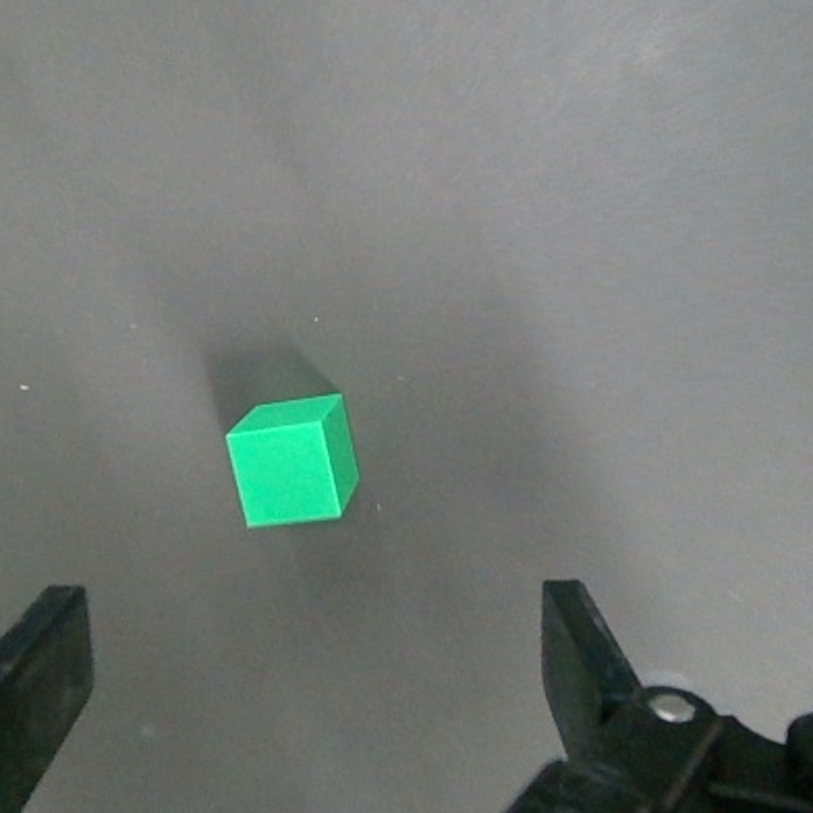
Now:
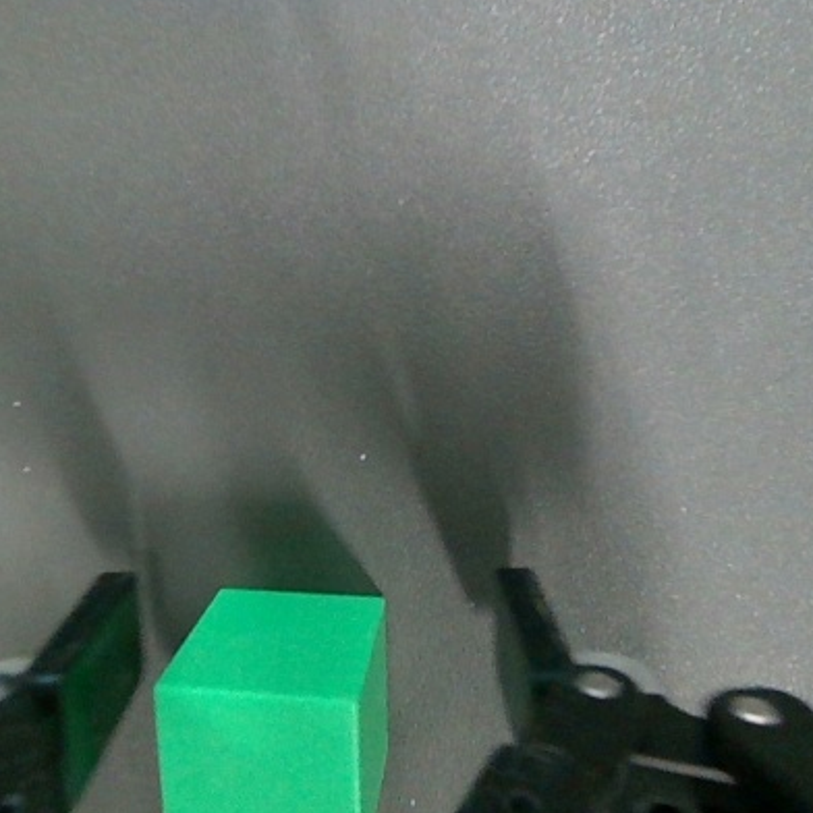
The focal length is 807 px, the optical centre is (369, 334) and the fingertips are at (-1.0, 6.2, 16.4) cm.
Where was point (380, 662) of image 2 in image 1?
[341, 416]
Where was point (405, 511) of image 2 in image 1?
[345, 346]
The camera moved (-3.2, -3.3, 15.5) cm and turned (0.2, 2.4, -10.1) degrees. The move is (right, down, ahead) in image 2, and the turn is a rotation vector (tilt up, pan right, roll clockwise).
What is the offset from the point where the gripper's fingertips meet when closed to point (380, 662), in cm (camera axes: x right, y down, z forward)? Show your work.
Same point in image 1: (341, 416)
Lens distortion: small
With the camera's turn undone = (341, 416) rotated by (-0.2, -2.4, 10.1) degrees = (293, 410)
Disparity in y = 410 − 662 = -252 px
Pixels from centre = 410 − 334 = 76 px
Depth = (focal length × move down − pixels from centre × move ahead) / disparity = (807 × (-3.3) − 76 × 15.5) / (-252) = (-2663.1 − 1178) / (-252) = -3841.1 / (-252) = 15.2 cm
Right of the camera = (x − centre x) × depth / focal length = (380 − 369) × 15.2 / 807 = 0.2 cm
Down from the camera = (y − centre y) × depth / focal length = (662 − 334) × 15.2 / 807 = 6.2 cm
From the fingertips = (right, down, depth) − fingertips = (0.2, 6.2, 15.2) − (-1.0, 6.2, 16.4) = (1.2, 0.0, -1.2) cm
Would closing now pinch that exact spot? yes
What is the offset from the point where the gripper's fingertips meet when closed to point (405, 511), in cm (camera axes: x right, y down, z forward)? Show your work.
Same point in image 1: (345, 346)
Lens distortion: small
With the camera's turn undone = (345, 346) rotated by (-0.2, -2.4, 10.1) degrees = (309, 341)
Disparity in y = 341 − 511 = -170 px
Pixels from centre = 341 − 334 = 7 px
Depth = (focal length × move down − pixels from centre × move ahead) / disparity = (807 × (-3.3) − 7 × 15.5) / (-170) = (-2663.1 − 108.5) / (-170) = -2771.6 / (-170) = 16.3 cm
Right of the camera = (x − centre x) × depth / focal length = (405 − 369) × 16.3 / 807 = 0.7 cm
Down from the camera = (y − centre y) × depth / focal length = (511 − 334) × 16.3 / 807 = 3.6 cm
From the fingertips = (right, down, depth) − fingertips = (0.7, 3.6, 16.3) − (-1.0, 6.2, 16.4) = (1.7, -2.6, -0.1) cm
Would closing now pinch that exact spot? no
